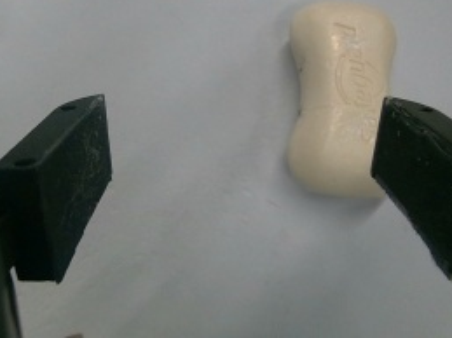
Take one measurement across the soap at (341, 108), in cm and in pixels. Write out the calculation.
True size: about 8.7 cm
Edge pixels: (340, 195), (343, 4)
Size in the image = sqrt((343 - 340)^2 + (195 - 4)^2) = 191 px
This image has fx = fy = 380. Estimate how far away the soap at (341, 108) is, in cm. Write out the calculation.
Depth = focal length * true size / size in the image = 380 * 8.7 / 191 = 17.3 cm
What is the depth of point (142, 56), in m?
0.193
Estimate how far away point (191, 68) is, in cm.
19.2
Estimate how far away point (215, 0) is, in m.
0.205
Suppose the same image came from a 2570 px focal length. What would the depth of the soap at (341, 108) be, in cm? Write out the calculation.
Depth = focal length * true size / size in the image = 2570 * 8.7 / 191 = 117.1 cm
